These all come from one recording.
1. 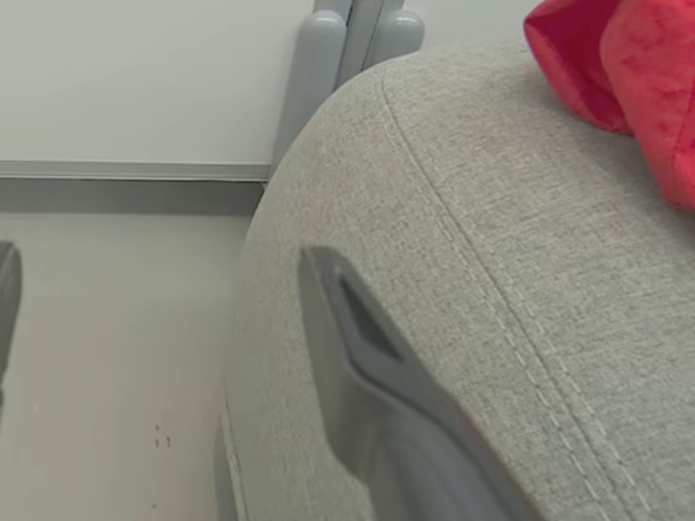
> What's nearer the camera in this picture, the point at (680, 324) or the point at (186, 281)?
The point at (680, 324).
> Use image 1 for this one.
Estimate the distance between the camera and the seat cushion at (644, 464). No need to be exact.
Approximately 192 mm.
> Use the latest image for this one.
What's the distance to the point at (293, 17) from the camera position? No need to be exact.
Approximately 574 mm.
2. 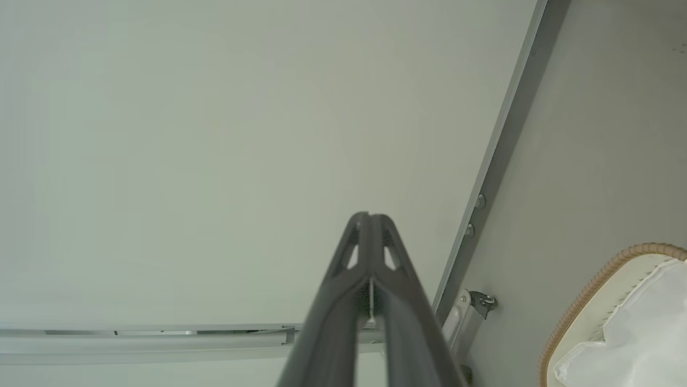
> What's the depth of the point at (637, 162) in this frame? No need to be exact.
Approximately 487 mm.
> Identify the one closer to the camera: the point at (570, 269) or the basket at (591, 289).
The basket at (591, 289).
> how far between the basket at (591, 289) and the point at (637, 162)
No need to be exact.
Approximately 232 mm.
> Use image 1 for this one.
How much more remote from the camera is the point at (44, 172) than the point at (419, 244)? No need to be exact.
Approximately 348 mm.
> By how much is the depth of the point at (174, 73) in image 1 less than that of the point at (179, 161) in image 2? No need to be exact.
139 mm.
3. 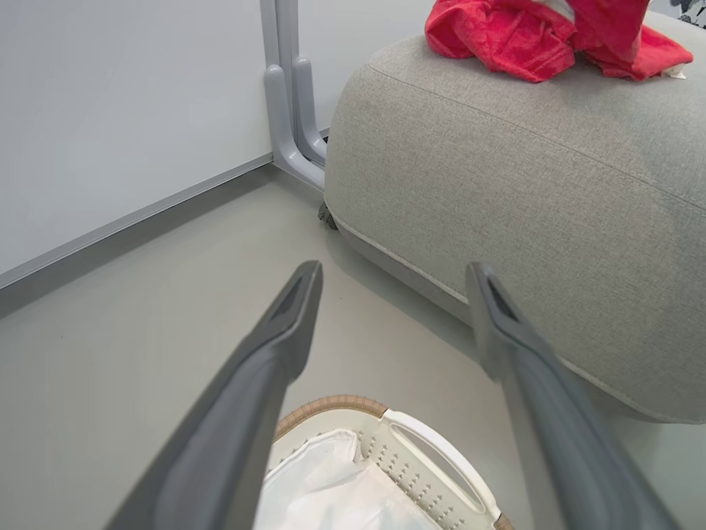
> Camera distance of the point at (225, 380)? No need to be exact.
Approximately 71 mm.
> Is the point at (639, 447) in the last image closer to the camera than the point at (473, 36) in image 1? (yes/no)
Yes.
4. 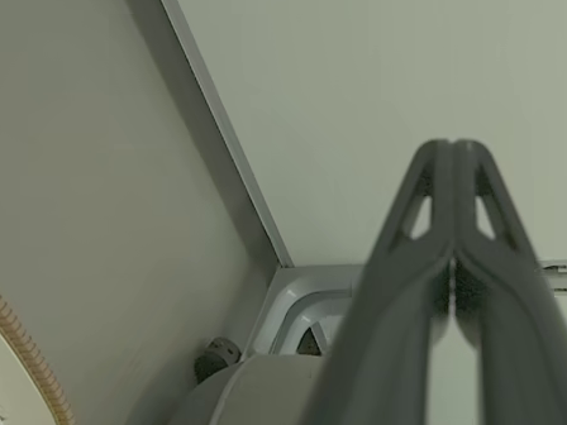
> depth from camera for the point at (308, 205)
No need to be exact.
Approximately 888 mm.
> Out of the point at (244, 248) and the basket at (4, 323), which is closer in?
The basket at (4, 323).
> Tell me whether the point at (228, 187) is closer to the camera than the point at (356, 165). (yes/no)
No.
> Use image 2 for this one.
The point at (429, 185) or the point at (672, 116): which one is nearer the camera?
The point at (672, 116).
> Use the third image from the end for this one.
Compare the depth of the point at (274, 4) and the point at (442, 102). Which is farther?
The point at (442, 102).
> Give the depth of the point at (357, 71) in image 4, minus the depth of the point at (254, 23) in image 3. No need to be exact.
177 mm.
